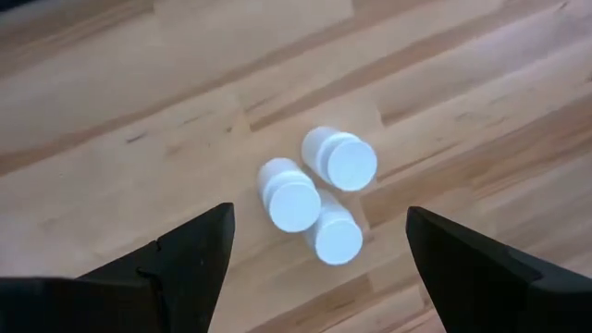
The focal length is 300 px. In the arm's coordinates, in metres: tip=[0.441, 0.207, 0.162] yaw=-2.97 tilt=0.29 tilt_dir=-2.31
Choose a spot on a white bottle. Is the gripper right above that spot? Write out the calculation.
White bottle: pixel (338, 155)
Where the gripper would land: (275, 168)
Gap right in the picture ≈ 0.038 m
Gap up in the picture ≈ 0.012 m
Picture right, in the arm's axes = (cos(yaw), sin(yaw)) = (cos(-2.97), sin(-2.97)) = (-0.985, -0.171)
Picture up, in the arm's axes = (-sin(yaw), cos(yaw)) = (0.171, -0.985)
Move = gap right × picture right + gap up × picture up = 0.038 × (-0.985, -0.171) + 0.012 × (0.171, -0.985) = (-0.035, -0.018) m
Goal = tip + move = (0.441, 0.207) + (-0.035, -0.018) = (0.406, 0.189) m
Distance to move = √((-0.035)² + (-0.018)²) = 0.039 m
Lined up (within 0.02 m)? 0.039 ≥ 0.02, so no
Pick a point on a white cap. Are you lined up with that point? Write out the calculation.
White cap: pixel (289, 193)
Where the gripper would land: (275, 168)
Gap right in the picture ≈ 0.004 m
Gap up in the picture ≈ -0.013 m
Picture right, in the arm's axes = (cos(yaw), sin(yaw)) = (cos(-2.97), sin(-2.97)) = (-0.985, -0.171)
Picture up, in the arm's axes = (-sin(yaw), cos(yaw)) = (0.171, -0.985)
Move = gap right × picture right + gap up × picture up = 0.004 × (-0.985, -0.171) + (-0.013) × (0.171, -0.985) = (-0.006, 0.012) m
Goal = tip + move = (0.441, 0.207) + (-0.006, 0.012) = (0.435, 0.219) m
Distance to move = √((-0.006)² + 0.012²) = 0.013 m
Lined up (within 0.02 m)? 0.013 < 0.02, so yes
